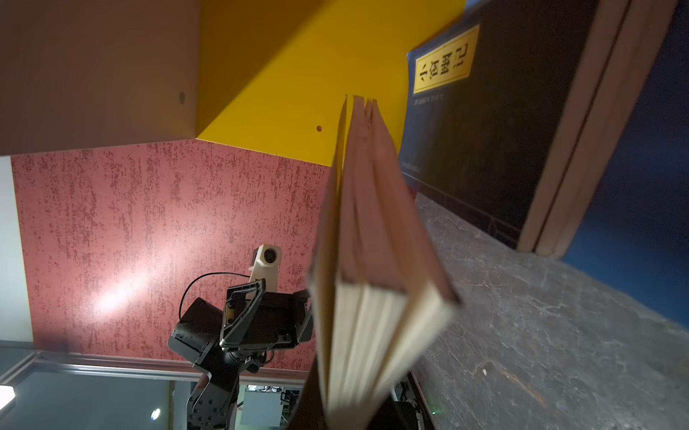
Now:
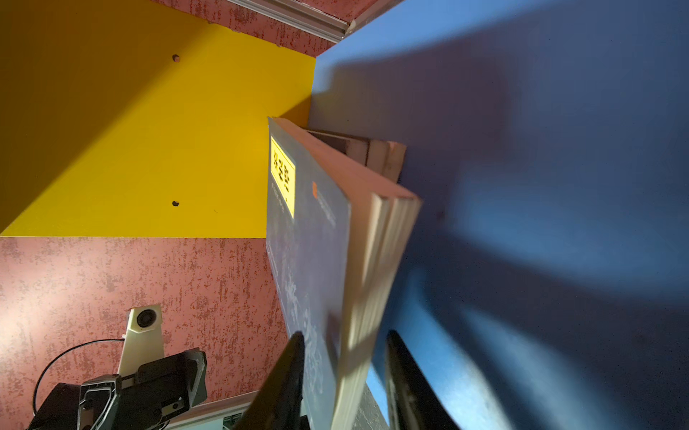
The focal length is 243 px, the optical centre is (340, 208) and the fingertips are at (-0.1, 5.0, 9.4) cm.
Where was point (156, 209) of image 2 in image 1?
[304, 132]
